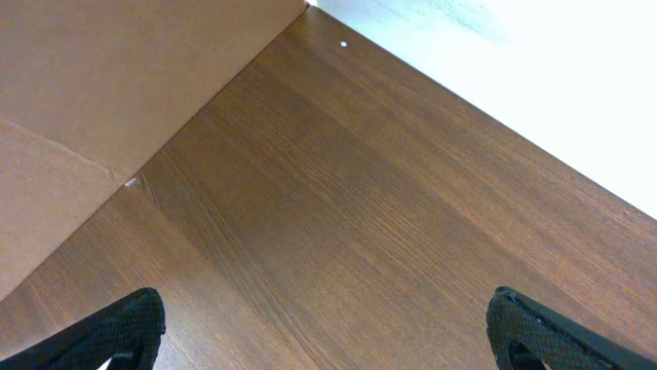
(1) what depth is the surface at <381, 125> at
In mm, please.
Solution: Roughly 502 millimetres from the viewpoint.
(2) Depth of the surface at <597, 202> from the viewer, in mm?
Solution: Its depth is about 434 millimetres.
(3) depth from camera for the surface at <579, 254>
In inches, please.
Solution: I'd say 16.4 inches.
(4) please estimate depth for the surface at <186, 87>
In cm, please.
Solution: Approximately 49.8 centimetres.
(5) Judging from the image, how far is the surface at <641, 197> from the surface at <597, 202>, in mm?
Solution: It's about 43 millimetres.
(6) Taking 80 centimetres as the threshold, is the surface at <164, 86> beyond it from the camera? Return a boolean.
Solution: False
